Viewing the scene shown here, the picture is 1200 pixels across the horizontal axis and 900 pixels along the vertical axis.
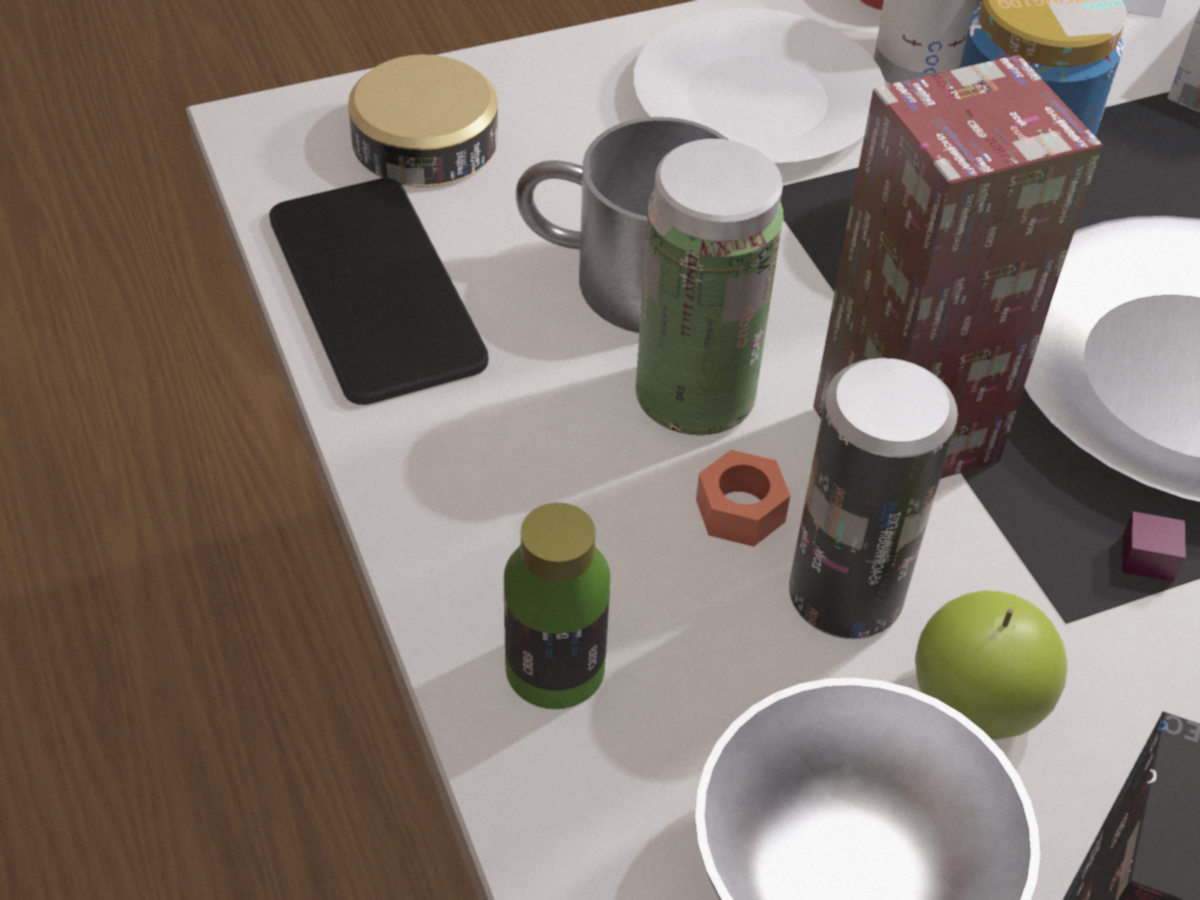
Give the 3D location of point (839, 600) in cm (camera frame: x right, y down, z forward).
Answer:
(10.5, 6.6, 72.9)

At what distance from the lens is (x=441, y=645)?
745mm

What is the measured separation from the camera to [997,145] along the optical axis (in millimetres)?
673

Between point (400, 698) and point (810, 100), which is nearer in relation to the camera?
point (810, 100)

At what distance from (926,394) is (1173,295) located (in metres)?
0.299

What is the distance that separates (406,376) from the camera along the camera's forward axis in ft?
2.758

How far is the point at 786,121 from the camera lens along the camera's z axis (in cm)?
99.1

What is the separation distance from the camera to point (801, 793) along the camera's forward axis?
693 mm

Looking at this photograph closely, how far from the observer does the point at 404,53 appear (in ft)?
7.272

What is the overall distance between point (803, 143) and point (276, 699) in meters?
0.829

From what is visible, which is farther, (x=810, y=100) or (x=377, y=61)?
(x=377, y=61)

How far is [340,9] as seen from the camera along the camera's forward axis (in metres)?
2.277

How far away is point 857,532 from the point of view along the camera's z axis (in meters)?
0.693

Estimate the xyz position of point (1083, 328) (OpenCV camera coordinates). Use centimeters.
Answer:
(25.5, -6.4, 88.2)

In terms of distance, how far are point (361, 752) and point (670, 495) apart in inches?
31.44

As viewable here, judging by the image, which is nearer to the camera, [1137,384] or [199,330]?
[1137,384]

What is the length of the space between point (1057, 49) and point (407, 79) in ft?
1.195
